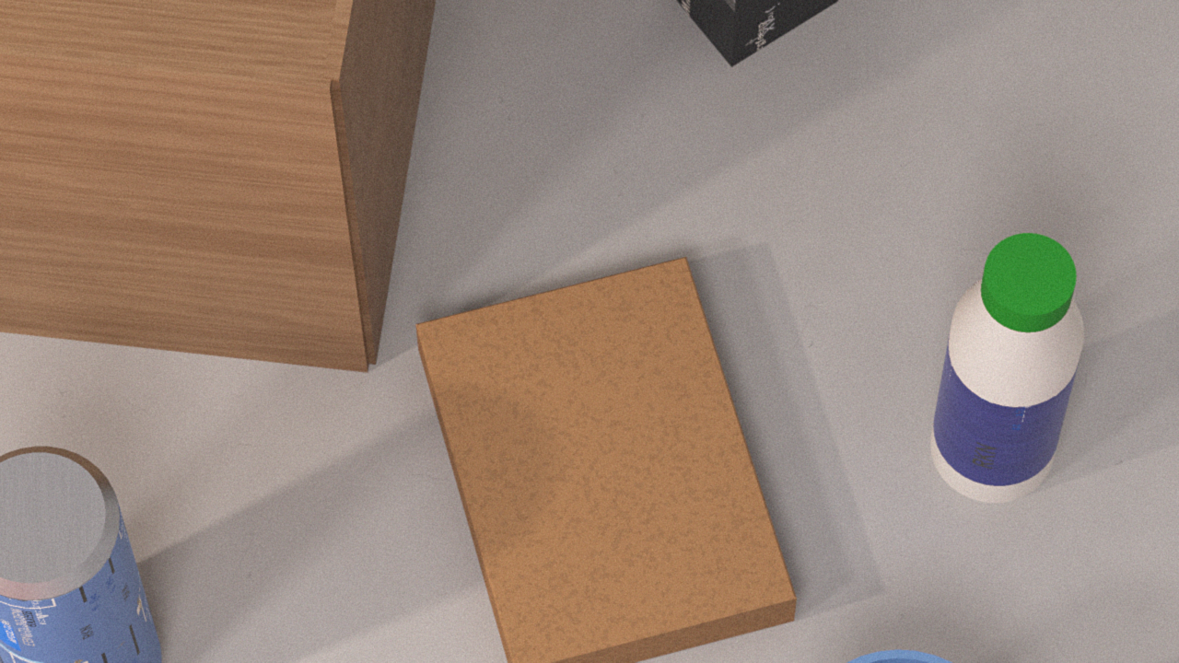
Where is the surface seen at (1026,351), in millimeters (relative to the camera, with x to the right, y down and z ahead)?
(144, 7, 1253)

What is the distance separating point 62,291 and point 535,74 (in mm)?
203

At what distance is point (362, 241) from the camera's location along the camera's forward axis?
1.296 m

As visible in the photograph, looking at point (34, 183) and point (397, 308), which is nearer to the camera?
point (34, 183)

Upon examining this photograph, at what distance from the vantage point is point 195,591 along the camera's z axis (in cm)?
133.9

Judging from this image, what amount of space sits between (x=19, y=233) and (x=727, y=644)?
11.14 inches

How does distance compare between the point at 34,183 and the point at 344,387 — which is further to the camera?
the point at 344,387

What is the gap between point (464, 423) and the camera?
1.341 m

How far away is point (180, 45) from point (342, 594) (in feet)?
0.770

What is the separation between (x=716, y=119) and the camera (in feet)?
4.659

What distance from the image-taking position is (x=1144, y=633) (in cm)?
133.0

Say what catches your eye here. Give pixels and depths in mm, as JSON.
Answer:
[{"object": "box", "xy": [605, 471], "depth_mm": 1333}]

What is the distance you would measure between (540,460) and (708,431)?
6.0 centimetres

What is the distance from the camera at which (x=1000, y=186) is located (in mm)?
1407

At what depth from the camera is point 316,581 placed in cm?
134.0

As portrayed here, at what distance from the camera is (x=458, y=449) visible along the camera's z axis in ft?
4.386

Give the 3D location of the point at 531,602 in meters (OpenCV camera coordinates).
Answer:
(-0.020, 0.093, 1.312)
